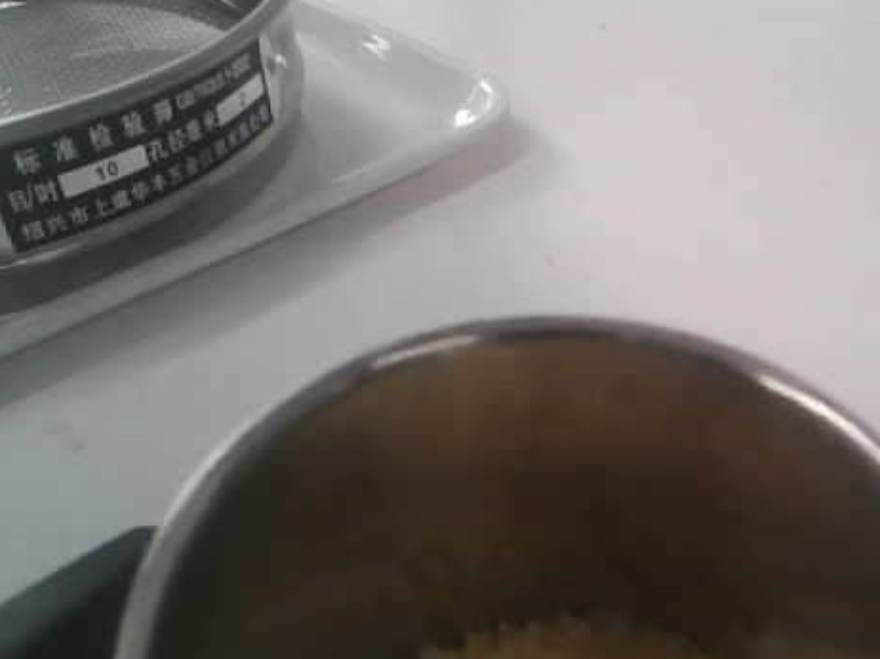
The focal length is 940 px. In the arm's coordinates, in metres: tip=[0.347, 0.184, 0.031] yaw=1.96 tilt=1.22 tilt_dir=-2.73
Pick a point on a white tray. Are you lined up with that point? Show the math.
White tray: at (391, 107)
Going straight down, the gripper lands at: (569, 612)
Gap right in the picture ≈ -0.063 m
Gap up in the picture ≈ 0.231 m
Picture right, in the arm's axes = (cos(yaw), sin(yaw)) = (cos(1.96), sin(1.96)) = (-0.379, 0.925)
Picture up, in the arm's axes = (-sin(yaw), cos(yaw)) = (-0.925, -0.379)
Move = gap right × picture right + gap up × picture up = -0.063 × (-0.379, 0.925) + 0.231 × (-0.925, -0.379) = (-0.190, -0.146) m
Goal = tip + move = (0.347, 0.184) + (-0.190, -0.146) = (0.157, 0.038) m
Distance to move = √((-0.190)² + (-0.146)²) = 0.240 m
Lined up (within 0.02 m)? 0.240 ≥ 0.02, so no
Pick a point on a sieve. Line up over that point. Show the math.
Sieve: at (111, 52)
Going straight down, the gripper lands at: (569, 612)
Gap right in the picture ≈ -0.165 m
Gap up in the picture ≈ 0.258 m
Picture right, in the arm's axes = (cos(yaw), sin(yaw)) = (cos(1.96), sin(1.96)) = (-0.379, 0.925)
Picture up, in the arm's axes = (-sin(yaw), cos(yaw)) = (-0.925, -0.379)
Move = gap right × picture right + gap up × picture up = -0.165 × (-0.379, 0.925) + 0.258 × (-0.925, -0.379) = (-0.176, -0.250) m
Goal = tip + move = (0.347, 0.184) + (-0.176, -0.250) = (0.171, -0.066) m
Distance to move = √((-0.176)² + (-0.250)²) = 0.306 m
Already lined up (within 0.02 m)? 0.306 ≥ 0.02, so no
